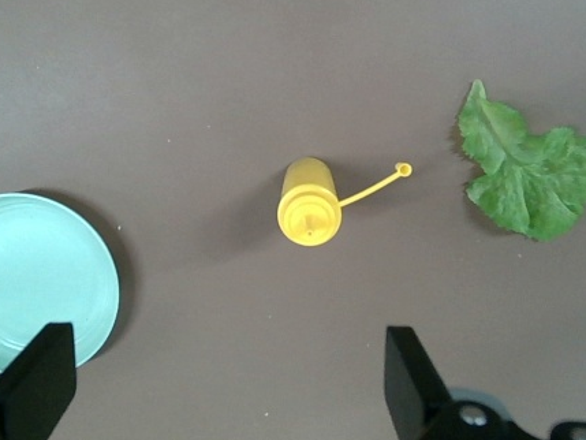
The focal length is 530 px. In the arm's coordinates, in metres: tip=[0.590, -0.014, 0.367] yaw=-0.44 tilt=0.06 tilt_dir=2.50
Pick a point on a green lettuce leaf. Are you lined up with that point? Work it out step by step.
Green lettuce leaf: at (527, 175)
Going straight down, the gripper lands at: (278, 167)
Error right in the image ~ 0.242 m
Error up in the image ~ -0.009 m
Image right, in the arm's axes = (cos(yaw), sin(yaw)) = (cos(-0.44), sin(-0.44)) = (0.905, -0.426)
Image up, in the arm's axes = (-sin(yaw), cos(yaw)) = (0.426, 0.905)
Move = error right * image right + error up * image up = 0.242 * (0.905, -0.426) + (-0.009) * (0.426, 0.905) = (0.215, -0.111) m
New position = tip + move = (0.590, -0.014) + (0.215, -0.111) = (0.805, -0.125) m
Length of the move = sqrt(0.215**2 + (-0.111)**2) = 0.242 m
Lined up (within 0.02 m)? 0.242 >= 0.02, so no
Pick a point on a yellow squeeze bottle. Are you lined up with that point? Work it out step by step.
Yellow squeeze bottle: at (306, 205)
Going straight down, the gripper lands at: (278, 167)
Error right in the image ~ 0.025 m
Error up in the image ~ -0.006 m
Image right, in the arm's axes = (cos(yaw), sin(yaw)) = (cos(-0.44), sin(-0.44)) = (0.905, -0.426)
Image up, in the arm's axes = (-sin(yaw), cos(yaw)) = (0.426, 0.905)
Move = error right * image right + error up * image up = 0.025 * (0.905, -0.426) + (-0.006) * (0.426, 0.905) = (0.020, -0.016) m
New position = tip + move = (0.590, -0.014) + (0.020, -0.016) = (0.610, -0.030) m
Length of the move = sqrt(0.020**2 + (-0.016)**2) = 0.026 m
Lined up (within 0.02 m)? 0.026 >= 0.02, so no
